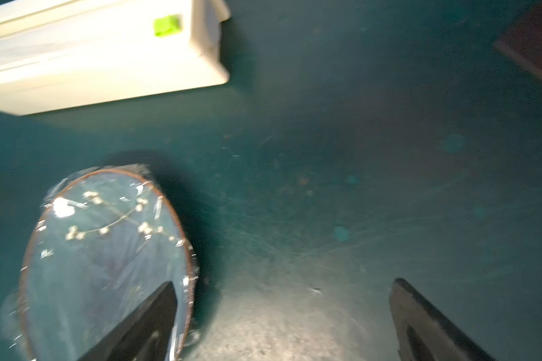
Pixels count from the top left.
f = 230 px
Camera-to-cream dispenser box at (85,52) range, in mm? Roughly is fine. 222
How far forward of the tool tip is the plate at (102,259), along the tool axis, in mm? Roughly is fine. 127
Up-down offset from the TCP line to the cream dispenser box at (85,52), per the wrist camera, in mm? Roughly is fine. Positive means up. 87
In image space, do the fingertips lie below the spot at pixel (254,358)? no
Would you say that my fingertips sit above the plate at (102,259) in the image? no
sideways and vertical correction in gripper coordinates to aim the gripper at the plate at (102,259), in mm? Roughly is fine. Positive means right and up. -198, -109
